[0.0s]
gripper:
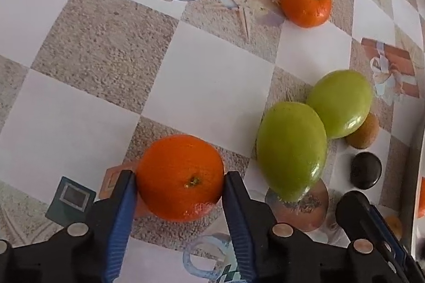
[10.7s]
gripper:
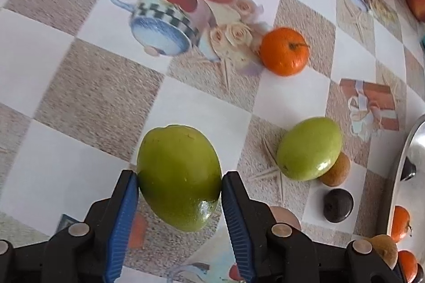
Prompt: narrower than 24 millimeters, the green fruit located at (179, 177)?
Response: No.

